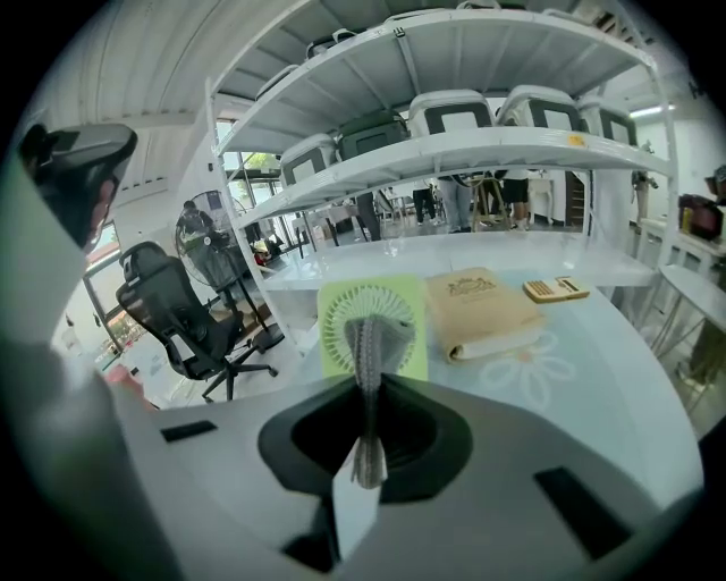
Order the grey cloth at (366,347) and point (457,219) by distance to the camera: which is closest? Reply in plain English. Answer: Comparing how far the grey cloth at (366,347) and point (457,219) are from the camera, the nearer is the grey cloth at (366,347).
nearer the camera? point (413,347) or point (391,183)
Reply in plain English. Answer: Weighing point (413,347) against point (391,183) for camera distance, the nearer is point (413,347).
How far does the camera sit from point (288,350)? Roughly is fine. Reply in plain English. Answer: The distance between the lens and point (288,350) is 135 centimeters.
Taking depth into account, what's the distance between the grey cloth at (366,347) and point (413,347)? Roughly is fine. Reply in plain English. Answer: Going straight from the grey cloth at (366,347) to point (413,347) covers 10 centimeters.
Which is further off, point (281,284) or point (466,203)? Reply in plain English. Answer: Of point (281,284) and point (466,203), the one sitting further away is point (466,203).
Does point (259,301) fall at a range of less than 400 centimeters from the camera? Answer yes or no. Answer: Yes.
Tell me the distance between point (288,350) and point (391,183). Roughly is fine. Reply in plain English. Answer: Point (288,350) and point (391,183) sit about 150 centimeters from each other.
